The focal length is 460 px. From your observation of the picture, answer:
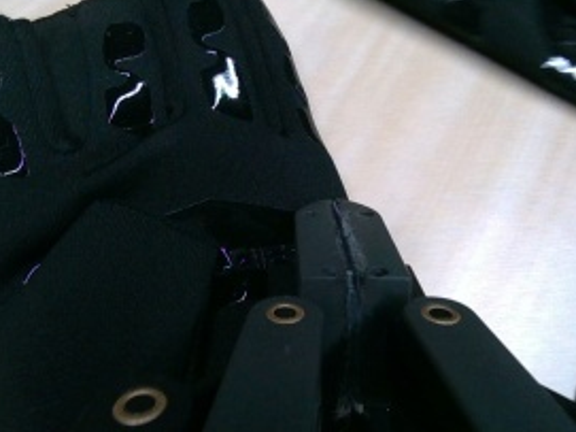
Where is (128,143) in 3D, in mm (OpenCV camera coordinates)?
(-35, -16, 101)

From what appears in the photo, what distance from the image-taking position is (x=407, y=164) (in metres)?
0.135

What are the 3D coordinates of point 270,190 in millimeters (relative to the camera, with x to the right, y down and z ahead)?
(-4, -6, 99)

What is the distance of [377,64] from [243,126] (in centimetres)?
6.3

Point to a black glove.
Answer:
(109, 222)

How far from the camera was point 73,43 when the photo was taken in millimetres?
116

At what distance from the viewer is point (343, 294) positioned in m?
0.076

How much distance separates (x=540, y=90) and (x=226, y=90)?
110mm

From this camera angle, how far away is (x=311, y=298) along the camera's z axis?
0.249 ft

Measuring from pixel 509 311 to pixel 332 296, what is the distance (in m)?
0.069

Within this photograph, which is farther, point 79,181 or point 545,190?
point 545,190

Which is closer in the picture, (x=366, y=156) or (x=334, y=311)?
(x=334, y=311)

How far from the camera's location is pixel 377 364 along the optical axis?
7.6cm

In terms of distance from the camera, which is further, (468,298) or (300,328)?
(468,298)

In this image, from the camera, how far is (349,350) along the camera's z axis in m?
0.076

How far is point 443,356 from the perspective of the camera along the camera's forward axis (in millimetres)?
61

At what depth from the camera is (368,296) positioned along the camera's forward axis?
76 mm

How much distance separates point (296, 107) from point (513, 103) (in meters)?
0.079
